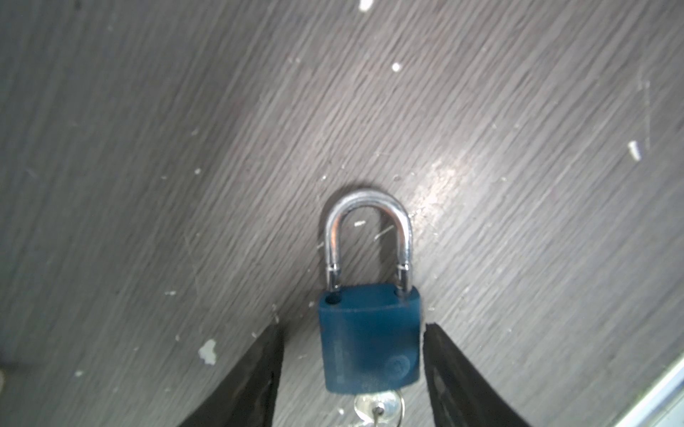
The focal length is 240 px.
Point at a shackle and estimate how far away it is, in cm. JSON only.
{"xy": [367, 198], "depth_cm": 8.5}
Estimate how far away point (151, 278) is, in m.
0.088
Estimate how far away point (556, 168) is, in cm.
9.3
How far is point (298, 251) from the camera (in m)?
0.091
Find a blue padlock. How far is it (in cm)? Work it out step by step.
Pixel: (369, 316)
Edge pixels: (366, 189), (372, 392)
Size in the image = √((372 - 366)² + (392 - 189)²) = 203 px
True size ≈ 7.0 cm
Distance from the camera = focal length × true size / size in the image = 240 × 7.0 / 203 = 8.3 cm
